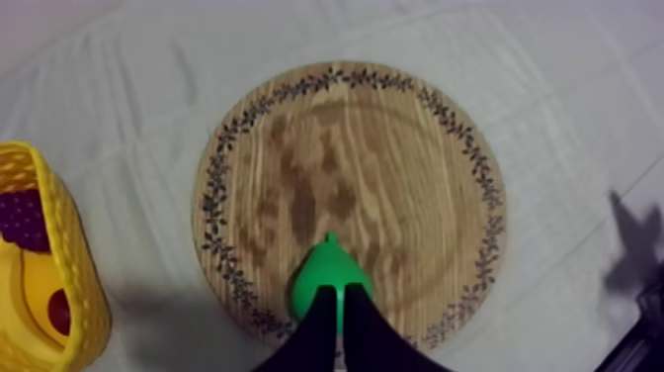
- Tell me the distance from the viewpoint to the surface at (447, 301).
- 35.0 cm.
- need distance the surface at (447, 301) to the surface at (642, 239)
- 31.7 cm.
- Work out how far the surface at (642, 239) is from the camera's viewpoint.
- 39.1 cm.
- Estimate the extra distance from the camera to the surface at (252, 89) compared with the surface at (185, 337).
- 7.8 cm.
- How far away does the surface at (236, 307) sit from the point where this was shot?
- 34.4 cm.
